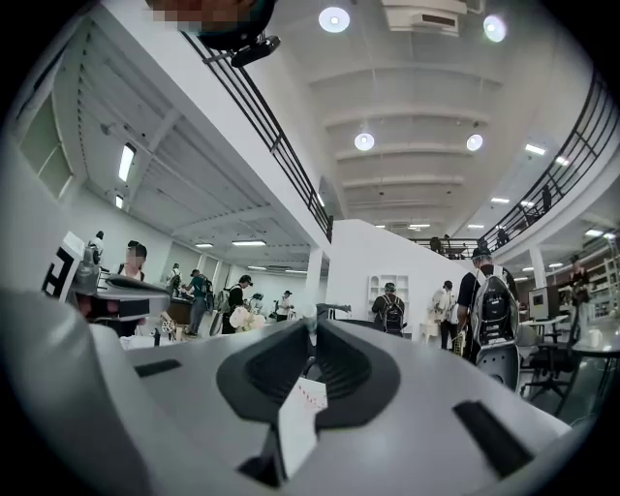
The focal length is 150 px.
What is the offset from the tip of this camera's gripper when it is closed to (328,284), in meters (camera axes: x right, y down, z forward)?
(0.508, 1.032, 4.098)

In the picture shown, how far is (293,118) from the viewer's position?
2.964 m

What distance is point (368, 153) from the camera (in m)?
4.871

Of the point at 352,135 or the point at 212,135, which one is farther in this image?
the point at 352,135

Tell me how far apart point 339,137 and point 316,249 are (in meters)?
4.275

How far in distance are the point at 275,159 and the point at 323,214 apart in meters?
2.636

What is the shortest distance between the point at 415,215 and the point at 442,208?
5.269 ft

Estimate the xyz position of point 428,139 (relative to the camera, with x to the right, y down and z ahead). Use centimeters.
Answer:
(422.8, -389.6, 372.2)

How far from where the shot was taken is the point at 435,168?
4.618 m

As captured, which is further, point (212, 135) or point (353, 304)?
point (353, 304)

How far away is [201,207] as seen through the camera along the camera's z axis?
2919 millimetres

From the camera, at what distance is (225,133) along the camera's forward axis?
1.107 m

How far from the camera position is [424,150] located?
4015 millimetres

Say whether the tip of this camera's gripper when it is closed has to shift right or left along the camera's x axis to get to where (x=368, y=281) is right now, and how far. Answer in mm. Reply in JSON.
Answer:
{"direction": "right", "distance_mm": 1536}

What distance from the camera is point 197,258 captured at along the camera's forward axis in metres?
5.860

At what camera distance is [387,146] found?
4.468 metres

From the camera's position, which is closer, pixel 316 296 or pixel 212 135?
pixel 212 135

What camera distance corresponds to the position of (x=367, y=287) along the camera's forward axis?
145.38 inches

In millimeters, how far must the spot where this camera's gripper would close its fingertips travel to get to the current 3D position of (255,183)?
2000

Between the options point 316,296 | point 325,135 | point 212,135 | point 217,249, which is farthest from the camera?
point 217,249

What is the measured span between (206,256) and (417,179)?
10.435m

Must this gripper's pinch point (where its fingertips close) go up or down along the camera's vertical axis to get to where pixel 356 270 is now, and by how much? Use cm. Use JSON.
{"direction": "down", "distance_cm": 60.5}

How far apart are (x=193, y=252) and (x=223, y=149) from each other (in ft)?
21.207

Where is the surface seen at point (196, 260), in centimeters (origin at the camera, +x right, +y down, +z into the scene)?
(-541.9, 59.3, 580.7)

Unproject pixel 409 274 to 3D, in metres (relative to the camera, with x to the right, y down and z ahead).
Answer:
(2.558, 0.714, 3.399)

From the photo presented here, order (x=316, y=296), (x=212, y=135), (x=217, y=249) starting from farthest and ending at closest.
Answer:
(x=217, y=249) → (x=316, y=296) → (x=212, y=135)

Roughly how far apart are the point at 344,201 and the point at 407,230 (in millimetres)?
4979
